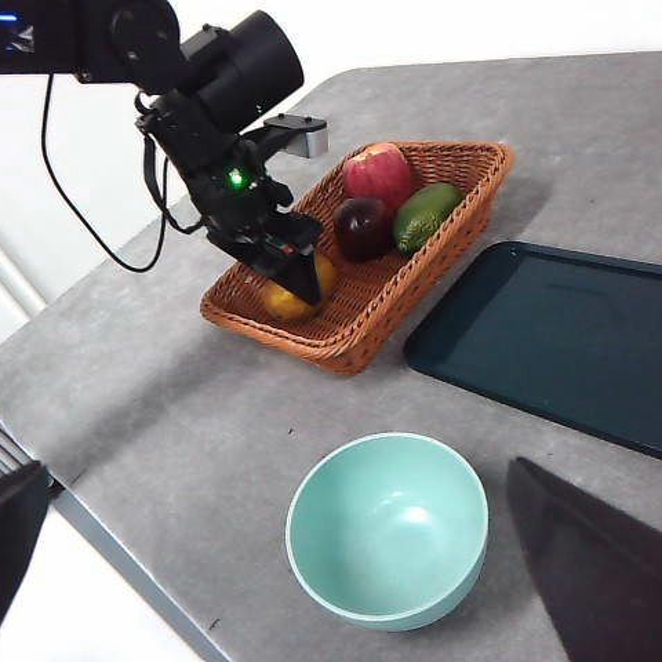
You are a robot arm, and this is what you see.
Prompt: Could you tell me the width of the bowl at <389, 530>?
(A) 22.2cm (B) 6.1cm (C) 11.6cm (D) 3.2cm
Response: C

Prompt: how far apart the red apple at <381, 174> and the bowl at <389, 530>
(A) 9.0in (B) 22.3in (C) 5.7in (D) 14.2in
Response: D

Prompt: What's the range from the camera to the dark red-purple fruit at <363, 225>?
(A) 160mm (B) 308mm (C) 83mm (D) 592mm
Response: D

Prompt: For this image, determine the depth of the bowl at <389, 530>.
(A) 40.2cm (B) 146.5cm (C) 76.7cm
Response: A

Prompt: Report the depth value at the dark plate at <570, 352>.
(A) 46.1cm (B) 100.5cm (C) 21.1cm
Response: A

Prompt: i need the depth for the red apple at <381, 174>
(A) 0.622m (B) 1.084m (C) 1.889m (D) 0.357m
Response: A

